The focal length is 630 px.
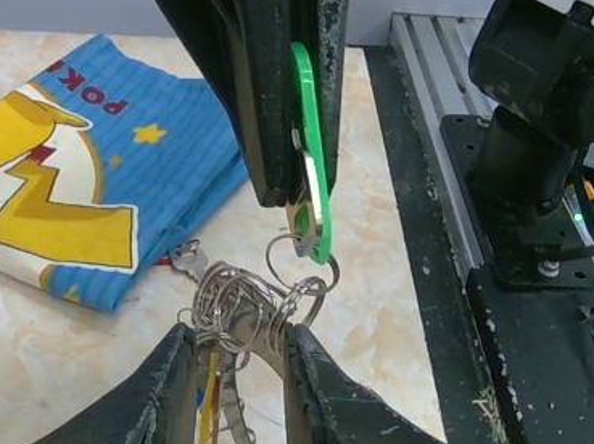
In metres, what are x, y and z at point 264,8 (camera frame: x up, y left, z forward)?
(0.042, 0.007, 0.127)

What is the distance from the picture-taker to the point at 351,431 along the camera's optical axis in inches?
3.39

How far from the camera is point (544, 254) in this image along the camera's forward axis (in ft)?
1.398

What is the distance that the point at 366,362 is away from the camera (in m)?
0.368

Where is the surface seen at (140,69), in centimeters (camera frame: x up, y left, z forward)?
(13.0, 13.4, 53.5)

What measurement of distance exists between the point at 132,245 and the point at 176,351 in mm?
264

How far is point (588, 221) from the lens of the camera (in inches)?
17.39

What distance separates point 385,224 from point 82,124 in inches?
9.49

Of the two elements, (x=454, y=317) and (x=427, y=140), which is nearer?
(x=454, y=317)

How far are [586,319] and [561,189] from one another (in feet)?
0.345

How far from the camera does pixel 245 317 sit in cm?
16.6

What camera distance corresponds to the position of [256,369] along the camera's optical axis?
35.5cm

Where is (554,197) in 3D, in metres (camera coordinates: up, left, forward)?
(0.017, -0.181, 0.465)

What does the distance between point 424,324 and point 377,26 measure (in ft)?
1.414

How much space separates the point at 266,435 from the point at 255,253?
5.35 inches

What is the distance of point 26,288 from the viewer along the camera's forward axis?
1.245 ft

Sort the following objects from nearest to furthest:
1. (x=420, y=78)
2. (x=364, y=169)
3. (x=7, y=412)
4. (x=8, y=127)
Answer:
(x=7, y=412), (x=8, y=127), (x=364, y=169), (x=420, y=78)

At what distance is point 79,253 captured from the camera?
373 millimetres

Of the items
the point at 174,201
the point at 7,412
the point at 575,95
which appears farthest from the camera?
the point at 174,201

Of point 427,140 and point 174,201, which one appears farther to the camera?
point 427,140

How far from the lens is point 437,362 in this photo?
392mm

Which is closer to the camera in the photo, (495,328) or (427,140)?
(495,328)

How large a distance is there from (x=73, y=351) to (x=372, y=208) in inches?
9.36
